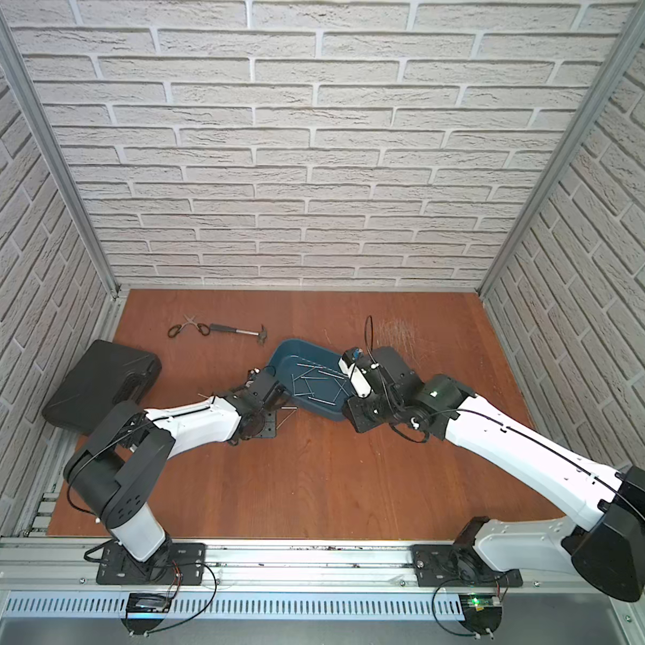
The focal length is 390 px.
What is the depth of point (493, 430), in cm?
49.6
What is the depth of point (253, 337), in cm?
110.0
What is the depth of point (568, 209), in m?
0.911
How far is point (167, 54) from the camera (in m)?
0.769
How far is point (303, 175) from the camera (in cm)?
97.9
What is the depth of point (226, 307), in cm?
119.0
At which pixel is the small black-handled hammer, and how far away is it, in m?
(262, 335), 1.103 m
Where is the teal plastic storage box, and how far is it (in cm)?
(316, 378), 102.2 cm
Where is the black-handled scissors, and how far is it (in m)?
(174, 331), 1.120 m
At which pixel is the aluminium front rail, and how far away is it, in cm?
(240, 582), 74.8 cm
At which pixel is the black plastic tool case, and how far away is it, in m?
(107, 373), 0.965 m
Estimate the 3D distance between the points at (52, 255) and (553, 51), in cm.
116.6
